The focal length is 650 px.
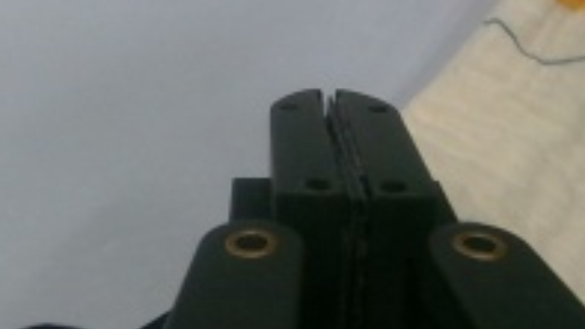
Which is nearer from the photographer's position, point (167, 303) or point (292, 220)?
point (292, 220)

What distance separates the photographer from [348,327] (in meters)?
0.089

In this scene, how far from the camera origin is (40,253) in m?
0.140

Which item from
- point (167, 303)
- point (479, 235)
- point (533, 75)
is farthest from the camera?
point (533, 75)

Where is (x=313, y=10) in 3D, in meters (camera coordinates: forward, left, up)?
(0.177, -0.006, 0.042)

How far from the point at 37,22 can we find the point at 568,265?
0.145 metres

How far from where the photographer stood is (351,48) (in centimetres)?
17.0

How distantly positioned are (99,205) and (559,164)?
0.341 feet

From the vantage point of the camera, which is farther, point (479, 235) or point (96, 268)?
point (96, 268)

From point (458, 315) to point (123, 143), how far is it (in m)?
0.106

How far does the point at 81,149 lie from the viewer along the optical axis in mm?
153

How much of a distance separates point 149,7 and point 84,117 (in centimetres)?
3.9

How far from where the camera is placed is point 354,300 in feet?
0.288

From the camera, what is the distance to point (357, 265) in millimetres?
87

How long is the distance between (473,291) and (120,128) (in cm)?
10.9

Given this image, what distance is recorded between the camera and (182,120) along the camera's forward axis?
0.158m

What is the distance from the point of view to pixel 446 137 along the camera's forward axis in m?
0.149

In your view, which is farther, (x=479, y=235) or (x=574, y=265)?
(x=574, y=265)

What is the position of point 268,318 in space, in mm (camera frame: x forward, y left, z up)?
(65, 2, -16)

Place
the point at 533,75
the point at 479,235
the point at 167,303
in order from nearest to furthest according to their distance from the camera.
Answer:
the point at 479,235, the point at 167,303, the point at 533,75

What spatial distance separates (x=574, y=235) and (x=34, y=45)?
0.140 metres

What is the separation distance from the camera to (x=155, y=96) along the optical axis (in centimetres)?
16.1

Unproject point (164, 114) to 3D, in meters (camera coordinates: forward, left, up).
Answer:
(0.159, 0.031, 0.012)
